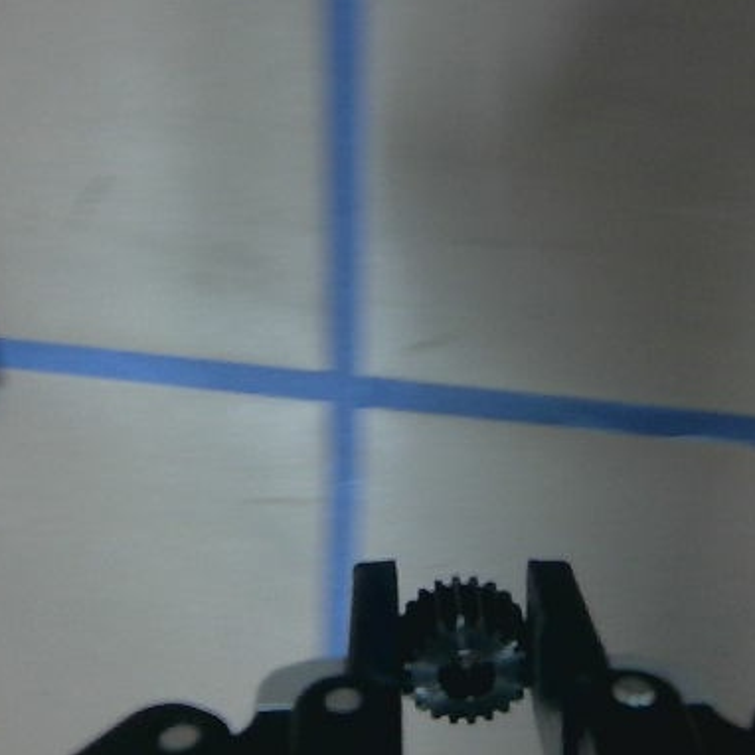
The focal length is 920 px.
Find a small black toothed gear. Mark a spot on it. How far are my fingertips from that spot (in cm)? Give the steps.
Where the fingertips would meet: at (461, 617), depth ~ 16.0 cm
Small black toothed gear: at (461, 625), depth ~ 14.5 cm
Ahead = object depth - fingertip depth = 14.5 - 16.0 = -1.5 cm
Right of the fingertips ~ -0.1 cm
Down from the fingertips ~ -0.4 cm
Straight-line distance = sqrt(ahead**2 + right**2 + down**2) = sqrt((-1.5)**2 + (-0.1)**2 + (-0.4)**2) = 1.6 cm
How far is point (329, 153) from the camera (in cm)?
24.1
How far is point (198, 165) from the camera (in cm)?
24.4
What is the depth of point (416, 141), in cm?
23.8
